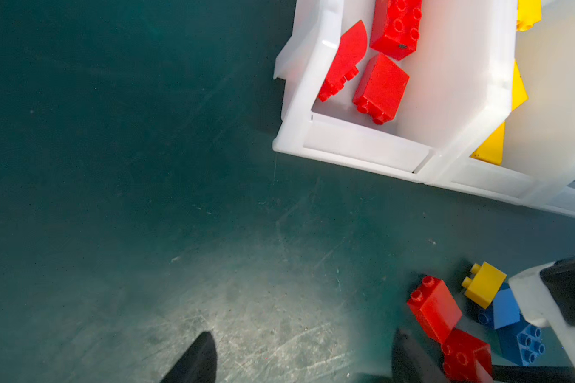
Input: To drag the small red lego near (382,84) across to the yellow brick near (482,287), does it go up or down in the image?
Output: down
Input: To avoid a collision with the yellow brick near (482,287), should the gripper sidestep left or right?
Output: left
Input: To open up space between the gripper and the small blue plastic brick near (521,337), which way should the gripper move sideways?
Output: left
